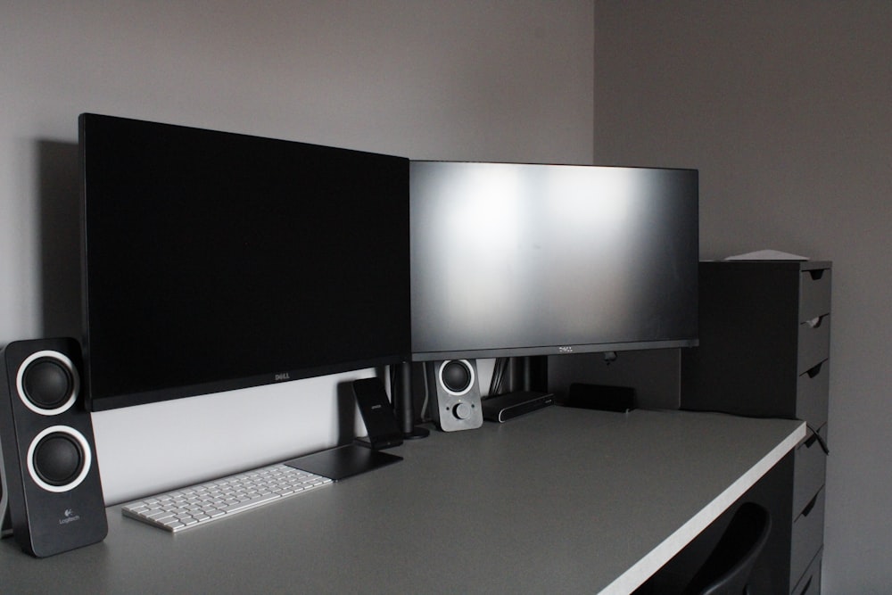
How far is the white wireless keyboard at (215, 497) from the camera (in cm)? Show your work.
Edges: (139, 521), (313, 473)
Actual span ≈ 27.4 cm
Apparent span = √((313 − 139)² + (521 − 473)²) = 180 px
Focal length ≈ 730 px
Depth = focal length × actual span ÷ apparent span = 730 × 27.4 ÷ 180 = 111.1 cm
